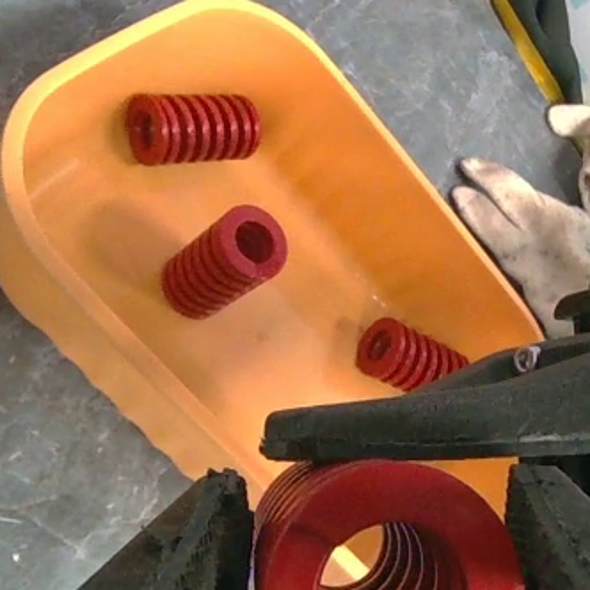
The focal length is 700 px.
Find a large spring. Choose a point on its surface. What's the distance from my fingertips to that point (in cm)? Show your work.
Where the fingertips would meet: at (389, 535), depth ~ 9.5 cm
Large spring: at (391, 569), depth ~ 9.9 cm
Ahead = object depth - fingertip depth = 9.9 - 9.5 = 0.4 cm
Right of the fingertips ~ 0.0 cm
Down from the fingertips ~ 0.6 cm
Total distance = sqrt(ahead**2 + right**2 + down**2) = sqrt(0.4**2 + 0.0**2 + 0.6**2) = 0.7 cm
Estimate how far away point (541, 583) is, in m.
0.079
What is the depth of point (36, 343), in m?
0.247
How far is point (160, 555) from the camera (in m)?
0.072
